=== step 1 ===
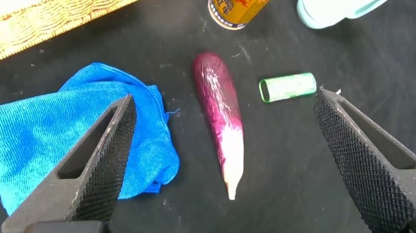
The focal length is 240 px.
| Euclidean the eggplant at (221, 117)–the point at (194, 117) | 39 millimeters |
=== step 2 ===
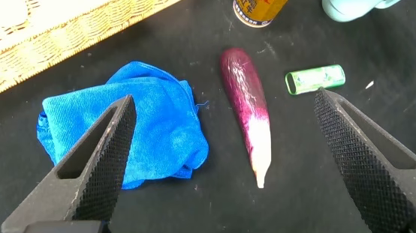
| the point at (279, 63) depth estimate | 345 millimeters |
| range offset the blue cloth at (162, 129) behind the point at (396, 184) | 179 millimeters |
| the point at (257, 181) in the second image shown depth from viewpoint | 297 millimeters |
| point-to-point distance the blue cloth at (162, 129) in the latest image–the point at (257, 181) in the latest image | 133 millimeters |
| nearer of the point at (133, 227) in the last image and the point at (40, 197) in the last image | The point at (40, 197) in the last image |
